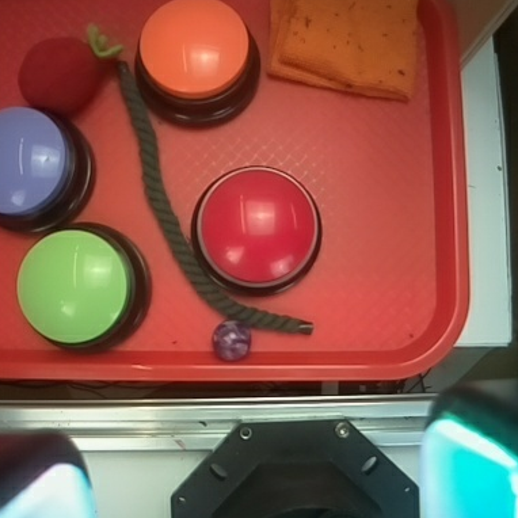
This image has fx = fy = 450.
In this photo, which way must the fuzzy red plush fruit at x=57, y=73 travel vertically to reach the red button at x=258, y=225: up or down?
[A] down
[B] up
A

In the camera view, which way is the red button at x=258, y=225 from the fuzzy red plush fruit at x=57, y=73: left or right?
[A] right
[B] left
A

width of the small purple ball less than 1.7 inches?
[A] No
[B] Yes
B

